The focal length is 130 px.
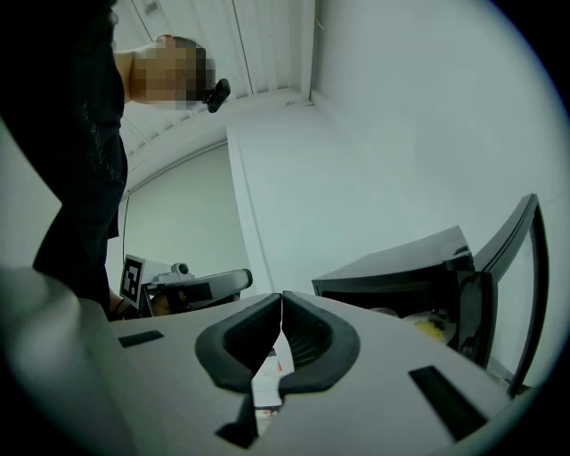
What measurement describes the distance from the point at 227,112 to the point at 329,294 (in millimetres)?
1843

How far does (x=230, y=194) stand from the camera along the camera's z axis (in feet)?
3.670

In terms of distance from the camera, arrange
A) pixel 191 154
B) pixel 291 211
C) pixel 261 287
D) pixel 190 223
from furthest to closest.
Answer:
pixel 191 154 → pixel 190 223 → pixel 291 211 → pixel 261 287

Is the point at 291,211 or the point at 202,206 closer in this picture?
the point at 291,211

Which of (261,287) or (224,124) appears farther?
(224,124)

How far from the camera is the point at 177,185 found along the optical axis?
1191 mm

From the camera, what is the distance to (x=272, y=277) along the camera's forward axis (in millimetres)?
798

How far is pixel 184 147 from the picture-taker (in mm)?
1199

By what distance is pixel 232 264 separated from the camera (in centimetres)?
96.3

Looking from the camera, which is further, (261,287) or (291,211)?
(291,211)

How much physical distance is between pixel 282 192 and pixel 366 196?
2.024 feet

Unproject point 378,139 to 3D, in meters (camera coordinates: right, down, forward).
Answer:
(0.641, -0.610, 0.728)

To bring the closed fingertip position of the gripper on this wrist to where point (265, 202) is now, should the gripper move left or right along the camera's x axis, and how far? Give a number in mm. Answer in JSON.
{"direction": "left", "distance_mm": 132}

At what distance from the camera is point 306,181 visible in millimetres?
953

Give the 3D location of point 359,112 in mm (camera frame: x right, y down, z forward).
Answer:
(565, -879, 769)

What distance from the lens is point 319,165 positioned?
0.986m

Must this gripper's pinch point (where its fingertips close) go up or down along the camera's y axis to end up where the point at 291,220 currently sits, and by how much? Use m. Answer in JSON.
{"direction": "up", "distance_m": 0.098}

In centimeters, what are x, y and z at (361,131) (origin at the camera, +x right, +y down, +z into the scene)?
(58.7, -74.6, 83.6)

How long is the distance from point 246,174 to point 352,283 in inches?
40.32

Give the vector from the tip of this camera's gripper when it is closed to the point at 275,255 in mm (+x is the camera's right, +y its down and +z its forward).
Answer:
(-56, 123, 726)

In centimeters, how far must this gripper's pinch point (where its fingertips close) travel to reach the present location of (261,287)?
75.0

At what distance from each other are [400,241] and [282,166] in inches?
40.36

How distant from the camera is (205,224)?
1062 millimetres

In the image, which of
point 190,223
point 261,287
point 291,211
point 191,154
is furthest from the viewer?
point 191,154

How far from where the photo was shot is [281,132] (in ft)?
3.641

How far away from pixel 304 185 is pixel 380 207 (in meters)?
0.588

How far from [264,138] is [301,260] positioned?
1.100 m
